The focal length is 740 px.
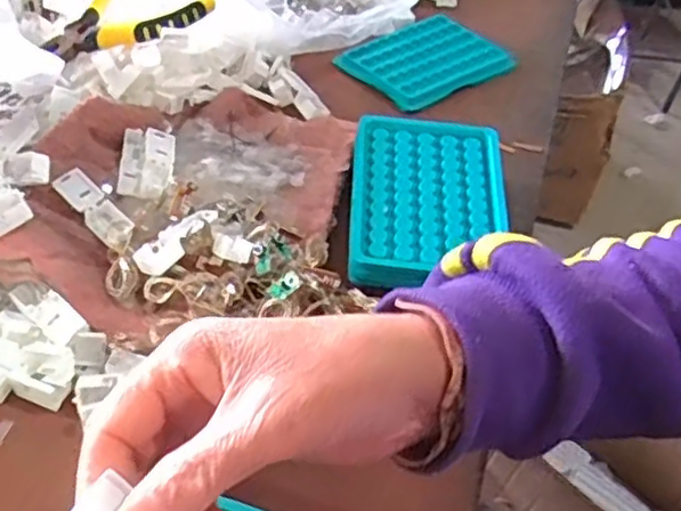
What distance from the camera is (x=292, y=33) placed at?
1.871 feet

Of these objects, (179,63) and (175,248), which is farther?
(179,63)

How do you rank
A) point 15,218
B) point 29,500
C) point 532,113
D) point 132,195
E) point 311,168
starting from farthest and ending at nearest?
point 532,113 → point 311,168 → point 132,195 → point 15,218 → point 29,500

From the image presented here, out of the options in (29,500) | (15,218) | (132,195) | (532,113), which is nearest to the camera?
(29,500)

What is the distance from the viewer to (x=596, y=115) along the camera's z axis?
142.0 centimetres

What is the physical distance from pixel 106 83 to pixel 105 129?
0.041 metres

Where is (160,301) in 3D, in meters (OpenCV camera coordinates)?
(-0.104, 0.027, 0.417)

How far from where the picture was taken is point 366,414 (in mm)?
238

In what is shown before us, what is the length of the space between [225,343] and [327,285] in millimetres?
194

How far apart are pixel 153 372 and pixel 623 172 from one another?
1.731m

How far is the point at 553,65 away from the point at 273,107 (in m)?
0.263

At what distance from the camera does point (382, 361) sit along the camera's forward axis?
0.802 ft

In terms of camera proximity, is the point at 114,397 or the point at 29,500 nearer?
the point at 114,397

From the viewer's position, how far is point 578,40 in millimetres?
1595

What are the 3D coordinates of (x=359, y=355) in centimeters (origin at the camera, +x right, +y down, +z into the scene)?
(0.6, 3.2, 24.0)

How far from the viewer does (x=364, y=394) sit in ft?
0.770

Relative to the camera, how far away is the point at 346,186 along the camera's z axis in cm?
51.1

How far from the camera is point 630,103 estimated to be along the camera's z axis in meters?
1.955

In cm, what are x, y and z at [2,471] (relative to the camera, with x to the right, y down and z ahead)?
(-16.9, 10.9, 35.4)

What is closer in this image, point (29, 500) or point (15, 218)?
point (29, 500)

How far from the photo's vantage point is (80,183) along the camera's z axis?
44.4 cm

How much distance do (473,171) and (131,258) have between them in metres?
0.235

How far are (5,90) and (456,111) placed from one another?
0.349 metres
